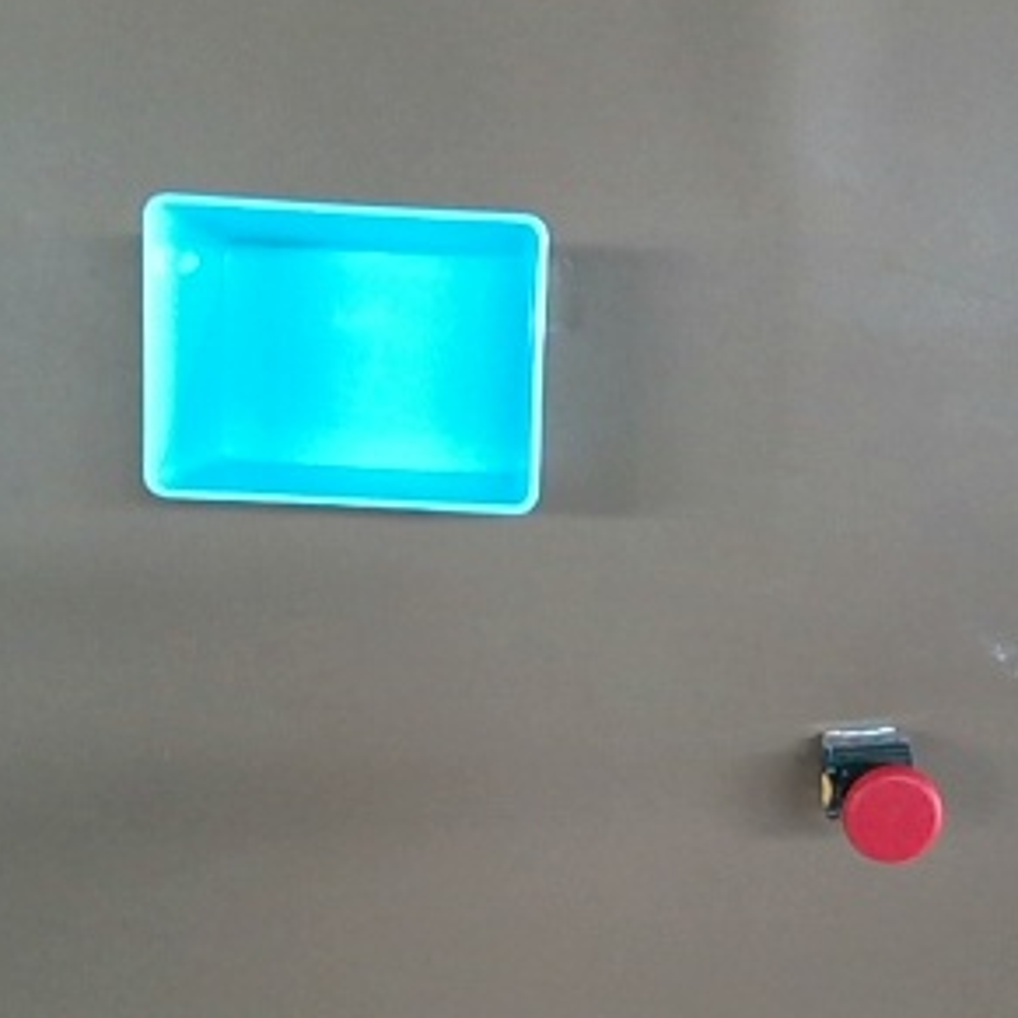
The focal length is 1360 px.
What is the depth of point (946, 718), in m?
0.593
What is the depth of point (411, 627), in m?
0.577
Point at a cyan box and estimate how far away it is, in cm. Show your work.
Pixel: (344, 351)
Opposite edges: (145, 346), (544, 364)
Span in the image = sqrt((544 - 145)^2 + (364 - 346)^2) = 399 px
True span: about 15.5 cm
Distance = focal length * true span / span in the image = 1360 * 15.5 / 399 = 52.8 cm
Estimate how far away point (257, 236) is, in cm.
53.0
